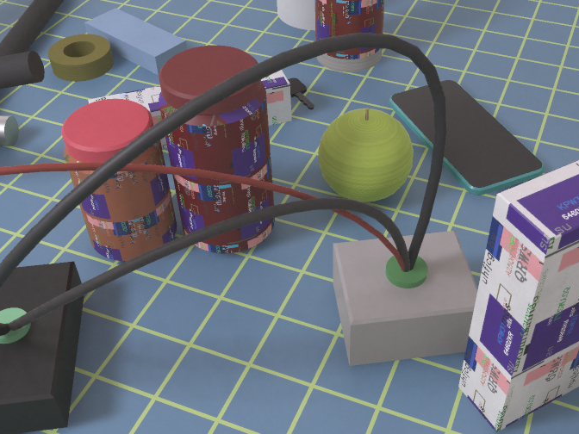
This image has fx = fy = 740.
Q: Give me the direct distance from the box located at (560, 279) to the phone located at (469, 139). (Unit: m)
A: about 0.305 meters
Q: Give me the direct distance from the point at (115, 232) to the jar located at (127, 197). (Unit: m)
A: about 0.035 meters
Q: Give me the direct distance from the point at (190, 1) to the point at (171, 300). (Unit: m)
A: about 0.463 meters
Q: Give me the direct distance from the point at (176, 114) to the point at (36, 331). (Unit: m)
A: about 0.219 meters
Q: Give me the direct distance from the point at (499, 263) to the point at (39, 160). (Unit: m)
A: about 0.442 meters
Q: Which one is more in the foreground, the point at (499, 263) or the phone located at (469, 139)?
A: the point at (499, 263)
